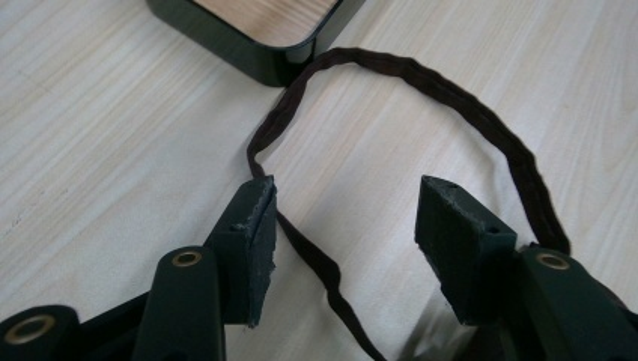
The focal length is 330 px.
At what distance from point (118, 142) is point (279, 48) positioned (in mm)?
84

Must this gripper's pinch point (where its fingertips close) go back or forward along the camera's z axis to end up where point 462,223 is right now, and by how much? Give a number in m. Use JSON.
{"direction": "back", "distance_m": 0.037}

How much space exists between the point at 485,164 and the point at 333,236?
8.7cm

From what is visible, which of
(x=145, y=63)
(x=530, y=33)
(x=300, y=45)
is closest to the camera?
(x=300, y=45)

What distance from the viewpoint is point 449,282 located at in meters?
0.08

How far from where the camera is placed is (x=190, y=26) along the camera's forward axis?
152mm

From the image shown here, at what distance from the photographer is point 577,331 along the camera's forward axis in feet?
0.16

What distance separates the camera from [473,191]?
0.16 meters

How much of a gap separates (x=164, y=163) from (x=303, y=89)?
0.240 feet

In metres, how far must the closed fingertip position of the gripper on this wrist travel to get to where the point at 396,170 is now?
0.06

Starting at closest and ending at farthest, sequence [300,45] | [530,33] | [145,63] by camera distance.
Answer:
[300,45]
[145,63]
[530,33]

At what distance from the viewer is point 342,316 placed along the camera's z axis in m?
0.14

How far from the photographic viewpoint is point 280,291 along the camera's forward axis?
0.453 feet

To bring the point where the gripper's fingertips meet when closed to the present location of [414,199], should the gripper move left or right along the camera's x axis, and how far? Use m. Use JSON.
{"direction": "right", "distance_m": 0.036}

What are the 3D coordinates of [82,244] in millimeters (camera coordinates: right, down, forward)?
(-98, 26, 134)

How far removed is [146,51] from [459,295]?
170 millimetres

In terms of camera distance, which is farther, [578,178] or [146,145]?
[578,178]

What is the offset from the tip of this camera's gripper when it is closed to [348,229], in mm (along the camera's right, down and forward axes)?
(4, 15, 35)

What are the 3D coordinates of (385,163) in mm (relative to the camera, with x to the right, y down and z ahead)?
(33, -9, 160)

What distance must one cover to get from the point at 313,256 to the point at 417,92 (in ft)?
0.33

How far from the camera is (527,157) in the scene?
0.505 ft

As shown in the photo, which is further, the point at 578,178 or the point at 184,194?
the point at 578,178

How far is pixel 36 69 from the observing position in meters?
0.15

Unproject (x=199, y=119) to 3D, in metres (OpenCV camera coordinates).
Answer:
(-0.056, -0.029, 0.154)

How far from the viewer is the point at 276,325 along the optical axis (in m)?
0.13

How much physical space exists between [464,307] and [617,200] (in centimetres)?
15.7
